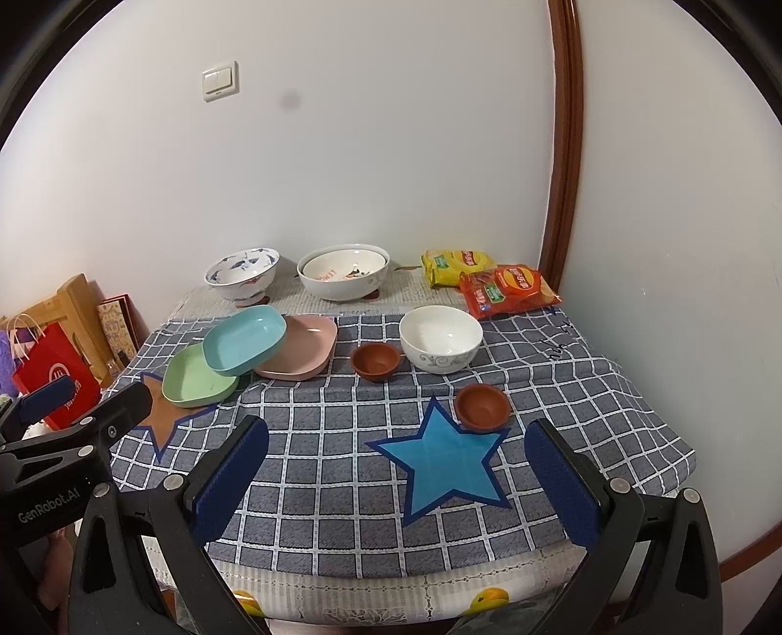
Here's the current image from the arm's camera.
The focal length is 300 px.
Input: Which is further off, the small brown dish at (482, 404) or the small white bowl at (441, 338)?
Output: small white bowl
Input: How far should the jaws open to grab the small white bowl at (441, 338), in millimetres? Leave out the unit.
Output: 120
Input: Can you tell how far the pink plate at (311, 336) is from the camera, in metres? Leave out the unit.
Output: 0.504
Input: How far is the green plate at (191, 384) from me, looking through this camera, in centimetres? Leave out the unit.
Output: 40.9
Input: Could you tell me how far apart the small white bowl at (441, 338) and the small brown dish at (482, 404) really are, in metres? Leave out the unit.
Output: 0.135
